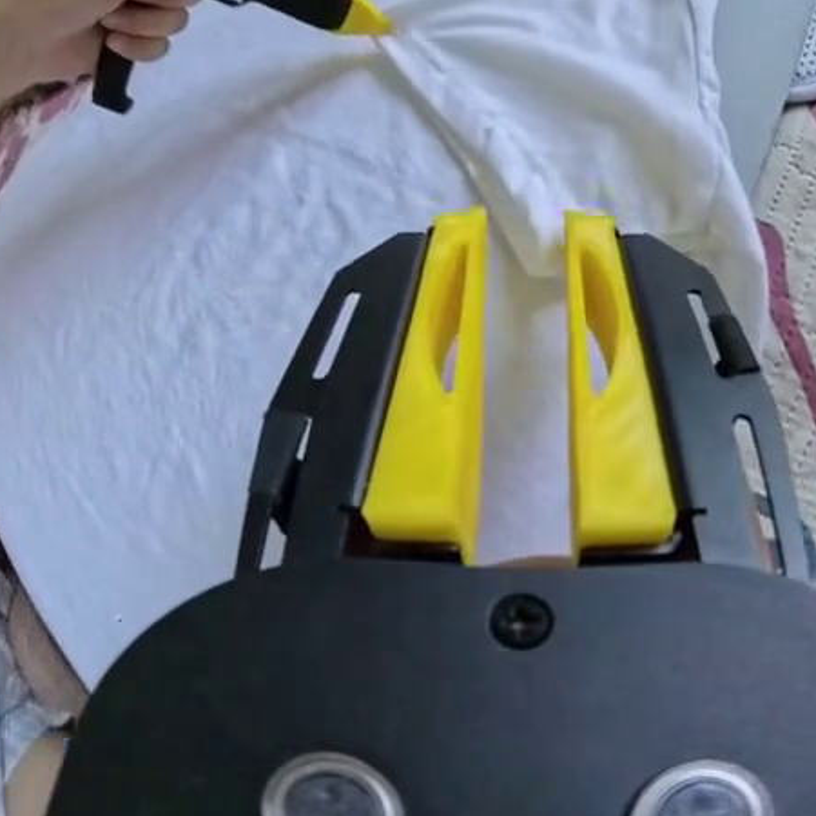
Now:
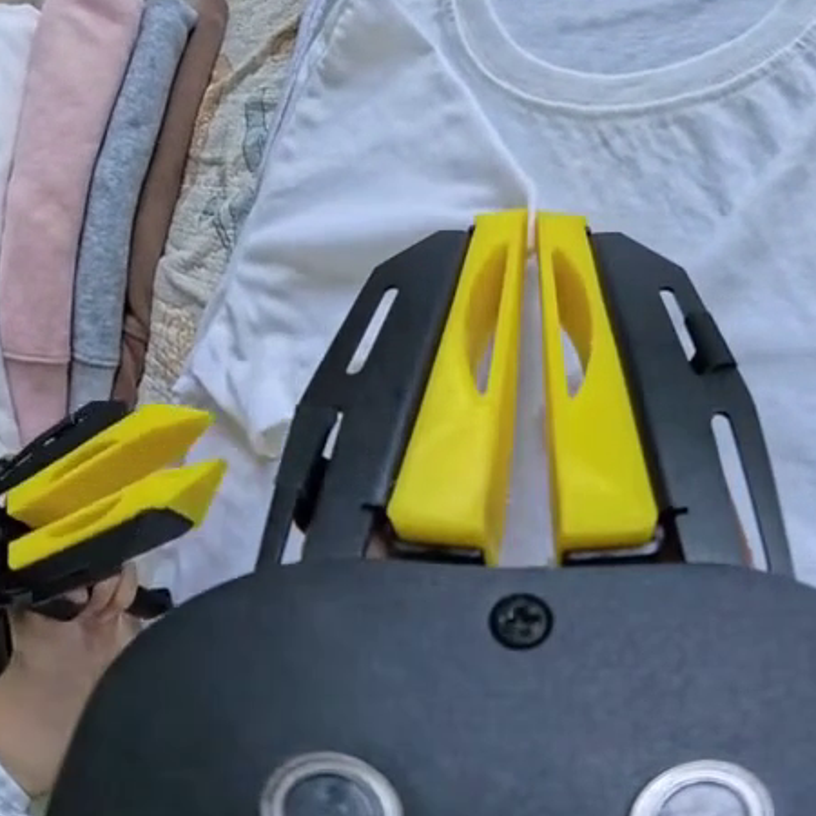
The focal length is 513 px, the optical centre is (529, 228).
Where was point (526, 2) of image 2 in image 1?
out of view
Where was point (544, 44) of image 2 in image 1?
out of view
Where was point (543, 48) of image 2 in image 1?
out of view
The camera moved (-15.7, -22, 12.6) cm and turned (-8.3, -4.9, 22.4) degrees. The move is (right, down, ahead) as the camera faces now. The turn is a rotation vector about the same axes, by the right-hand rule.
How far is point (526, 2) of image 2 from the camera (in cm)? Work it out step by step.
In image 1: out of view, so can't triangulate
Depth by eye ≈ 29.6 cm
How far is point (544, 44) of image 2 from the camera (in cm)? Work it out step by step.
In image 1: out of view, so can't triangulate
Depth by eye ≈ 28.1 cm
